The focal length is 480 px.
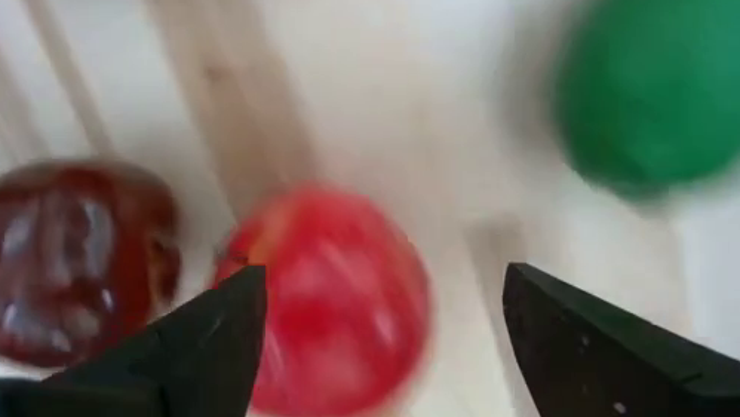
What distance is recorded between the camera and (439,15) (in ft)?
0.62

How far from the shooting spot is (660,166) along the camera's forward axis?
159 mm

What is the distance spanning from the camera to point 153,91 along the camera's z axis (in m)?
0.19

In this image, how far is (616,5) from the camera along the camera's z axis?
148 millimetres

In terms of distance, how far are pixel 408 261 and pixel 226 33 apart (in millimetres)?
114

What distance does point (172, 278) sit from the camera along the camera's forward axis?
0.17 m

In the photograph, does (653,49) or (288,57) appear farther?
(288,57)

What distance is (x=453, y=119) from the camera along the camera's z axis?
0.20 meters

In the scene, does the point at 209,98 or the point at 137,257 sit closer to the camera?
the point at 137,257

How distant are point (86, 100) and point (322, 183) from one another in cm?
10.4

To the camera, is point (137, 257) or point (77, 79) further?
point (77, 79)

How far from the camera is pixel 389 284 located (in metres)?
0.16

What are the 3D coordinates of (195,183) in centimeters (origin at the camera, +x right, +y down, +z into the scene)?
(-7.7, -1.1, 20.4)

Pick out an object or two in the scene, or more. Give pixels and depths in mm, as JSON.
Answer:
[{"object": "red apple", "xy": [325, 306], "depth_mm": 153}]

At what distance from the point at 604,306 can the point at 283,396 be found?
11.4 cm

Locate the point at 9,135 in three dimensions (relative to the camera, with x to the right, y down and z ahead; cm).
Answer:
(-15.3, -3.1, 19.1)

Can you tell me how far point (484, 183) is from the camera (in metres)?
0.21

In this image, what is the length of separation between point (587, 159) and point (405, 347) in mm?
89
